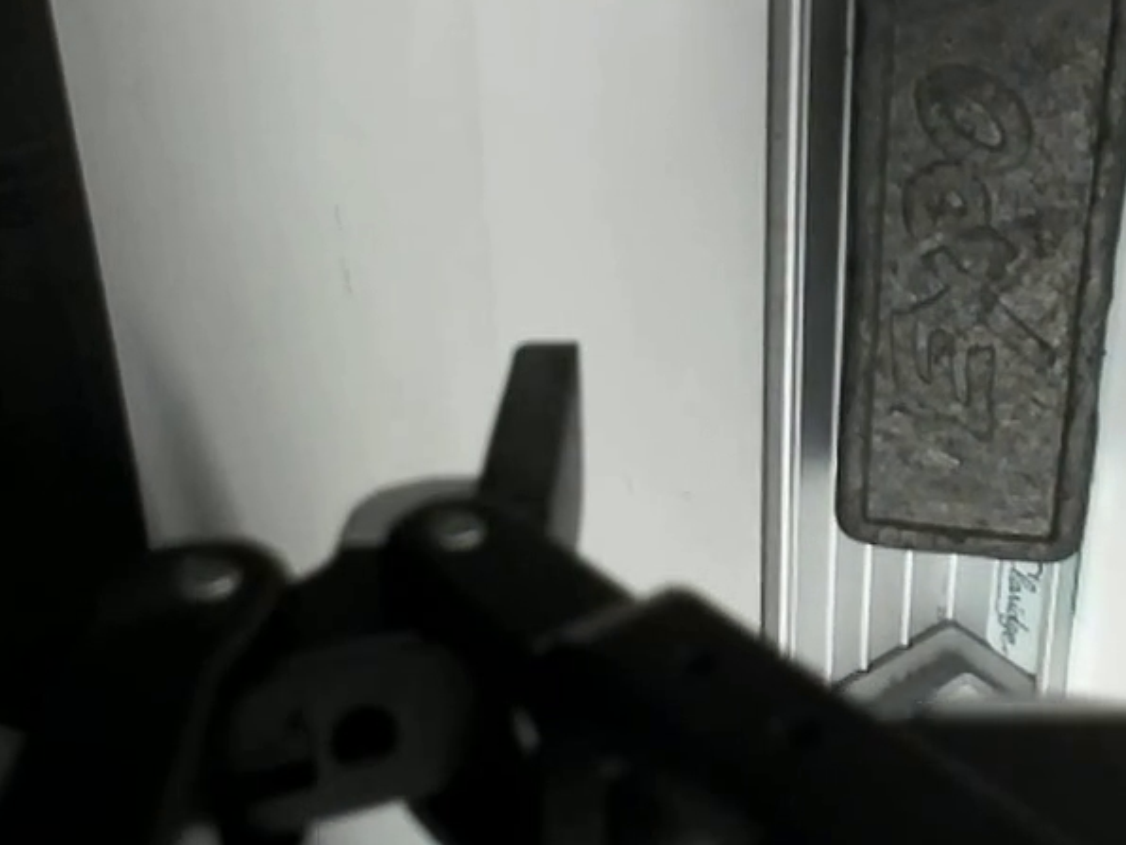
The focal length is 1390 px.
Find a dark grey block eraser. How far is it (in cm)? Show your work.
Position in the image: (1004, 4)
Edge pixels: (849, 221), (1114, 240)
Size in the image = sqrt((1114 - 849)**2 + (240 - 221)**2) = 266 px
Physical size ~ 4.7 cm
Distance from the camera = focal length * physical size / size in the image = 1390 * 4.7 / 266 = 24.6 cm
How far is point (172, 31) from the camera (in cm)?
84.0
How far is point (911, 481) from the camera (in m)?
0.269
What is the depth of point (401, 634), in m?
0.111
